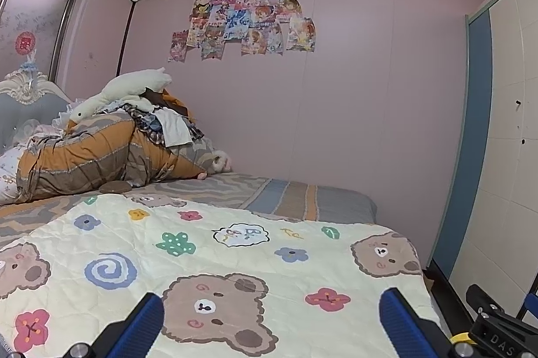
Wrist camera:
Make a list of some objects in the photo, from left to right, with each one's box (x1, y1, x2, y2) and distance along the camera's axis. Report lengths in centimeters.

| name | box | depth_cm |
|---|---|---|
| anime poster | [168, 31, 189, 62] | 185.4 |
| anime poster | [186, 18, 208, 48] | 177.6 |
| anime poster | [201, 25, 224, 60] | 178.4 |
| anime poster | [208, 4, 230, 28] | 169.6 |
| anime poster | [223, 8, 250, 41] | 168.3 |
| anime poster | [241, 28, 266, 55] | 171.1 |
| anime poster | [250, 5, 276, 25] | 163.1 |
| anime poster | [262, 23, 283, 54] | 166.8 |
| anime poster | [286, 17, 316, 52] | 161.6 |

